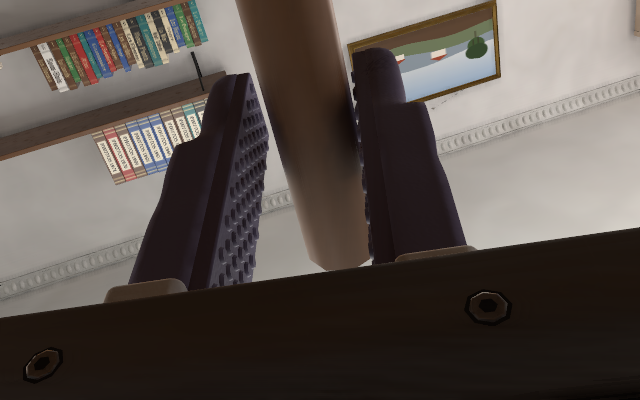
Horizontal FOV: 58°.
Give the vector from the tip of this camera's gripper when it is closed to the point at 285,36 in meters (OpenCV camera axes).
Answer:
(-0.004, -0.005, -0.035)

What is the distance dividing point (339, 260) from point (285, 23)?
0.061 meters

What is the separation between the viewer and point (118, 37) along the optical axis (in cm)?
239.8

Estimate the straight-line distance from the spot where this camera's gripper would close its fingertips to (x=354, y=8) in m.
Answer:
2.766

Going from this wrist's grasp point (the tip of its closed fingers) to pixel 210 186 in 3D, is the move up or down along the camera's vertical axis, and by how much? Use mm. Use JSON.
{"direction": "down", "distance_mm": 25}

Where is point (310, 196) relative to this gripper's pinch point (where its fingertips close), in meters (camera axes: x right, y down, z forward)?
(0.001, 0.027, -0.014)

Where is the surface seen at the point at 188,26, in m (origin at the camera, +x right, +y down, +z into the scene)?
(-0.563, -0.743, 2.448)

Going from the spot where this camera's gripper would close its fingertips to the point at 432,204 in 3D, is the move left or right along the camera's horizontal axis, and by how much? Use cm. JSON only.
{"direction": "right", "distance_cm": 2.1}

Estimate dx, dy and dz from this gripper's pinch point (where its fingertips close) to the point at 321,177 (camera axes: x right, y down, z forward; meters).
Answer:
(0.003, 0.022, -0.018)

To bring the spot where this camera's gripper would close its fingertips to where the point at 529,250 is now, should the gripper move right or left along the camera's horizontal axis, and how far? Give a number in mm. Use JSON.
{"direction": "right", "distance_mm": 27}

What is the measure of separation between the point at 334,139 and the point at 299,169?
11mm

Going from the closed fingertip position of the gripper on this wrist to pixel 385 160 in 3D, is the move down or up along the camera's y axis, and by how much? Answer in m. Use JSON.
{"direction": "down", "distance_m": 0.020}

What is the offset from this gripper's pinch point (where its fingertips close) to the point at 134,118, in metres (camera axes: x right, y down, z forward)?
(-0.807, -0.329, 2.347)

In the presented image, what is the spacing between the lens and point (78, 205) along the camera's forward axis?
2.899 m

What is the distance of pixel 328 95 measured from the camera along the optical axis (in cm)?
12.3

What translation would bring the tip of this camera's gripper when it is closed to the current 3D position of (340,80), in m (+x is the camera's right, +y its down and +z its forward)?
(0.008, 0.002, -0.026)

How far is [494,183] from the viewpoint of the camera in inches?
113.42

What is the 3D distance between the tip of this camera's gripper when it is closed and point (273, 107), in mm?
25

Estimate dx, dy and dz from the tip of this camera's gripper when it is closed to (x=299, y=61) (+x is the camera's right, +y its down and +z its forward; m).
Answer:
(-0.001, -0.001, -0.033)
